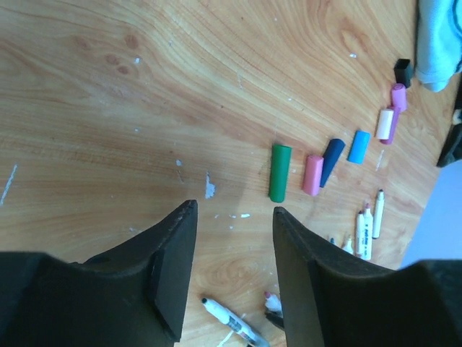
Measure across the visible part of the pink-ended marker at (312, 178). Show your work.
Actual size ≈ 3.1 cm
Opposite edges: (310, 194), (315, 155)
Apparent size = √((315 - 310)² + (194 - 155)²) = 39 px
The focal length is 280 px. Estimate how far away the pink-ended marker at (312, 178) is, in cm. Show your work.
Depth = focal length × actual size / apparent size = 280 × 3.1 / 39 = 22.3 cm
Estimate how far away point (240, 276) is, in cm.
21.4
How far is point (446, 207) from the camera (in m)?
0.621
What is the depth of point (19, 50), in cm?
8.9
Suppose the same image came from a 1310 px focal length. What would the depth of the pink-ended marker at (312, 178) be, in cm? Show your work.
Depth = focal length × actual size / apparent size = 1310 × 3.1 / 39 = 104.1 cm
